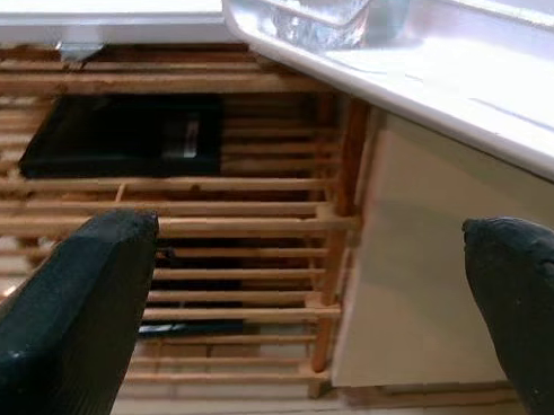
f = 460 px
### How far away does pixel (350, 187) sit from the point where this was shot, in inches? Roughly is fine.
21 inches or so.

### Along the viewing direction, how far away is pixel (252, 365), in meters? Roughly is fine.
The camera is 0.91 meters from pixel (252, 365).

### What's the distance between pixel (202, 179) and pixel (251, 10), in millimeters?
It comes to 297 millimeters.

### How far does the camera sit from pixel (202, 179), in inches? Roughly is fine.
Somewhere near 23 inches.

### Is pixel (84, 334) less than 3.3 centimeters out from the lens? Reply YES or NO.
NO

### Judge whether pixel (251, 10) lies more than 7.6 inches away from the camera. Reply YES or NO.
YES

